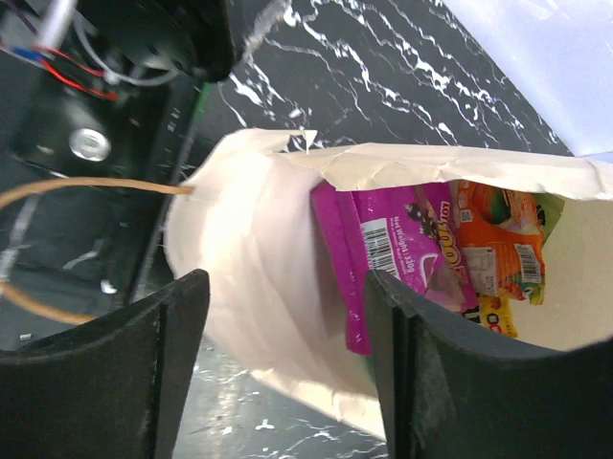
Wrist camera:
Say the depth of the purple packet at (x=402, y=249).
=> about 26.6 centimetres
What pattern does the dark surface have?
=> White marble-like veins
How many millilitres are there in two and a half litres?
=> There are 2,500 millilitres in two and a half litres.
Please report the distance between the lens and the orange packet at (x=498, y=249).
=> about 33.5 centimetres
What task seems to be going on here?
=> The gripper seems to be putting snack packets into a paper bag or taking them out.
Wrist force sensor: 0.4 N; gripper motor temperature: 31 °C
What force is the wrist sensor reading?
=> 0.4 N
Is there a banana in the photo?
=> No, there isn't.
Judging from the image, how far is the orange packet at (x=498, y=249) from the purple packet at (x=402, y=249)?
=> about 12.5 centimetres
